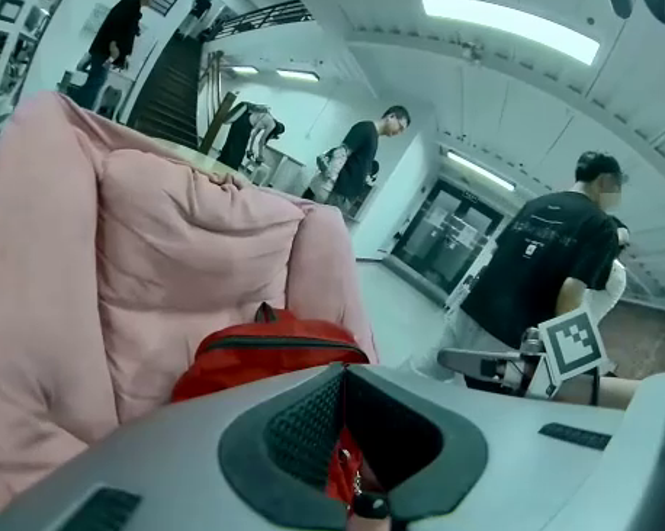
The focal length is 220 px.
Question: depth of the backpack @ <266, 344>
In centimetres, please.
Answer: ~27.2 cm

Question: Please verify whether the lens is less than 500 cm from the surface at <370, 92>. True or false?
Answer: true

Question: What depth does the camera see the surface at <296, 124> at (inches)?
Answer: ~152.6 in

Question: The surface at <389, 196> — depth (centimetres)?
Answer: ~348.8 cm

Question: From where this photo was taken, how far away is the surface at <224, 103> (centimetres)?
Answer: ~319.7 cm

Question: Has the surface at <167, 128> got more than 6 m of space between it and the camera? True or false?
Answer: false

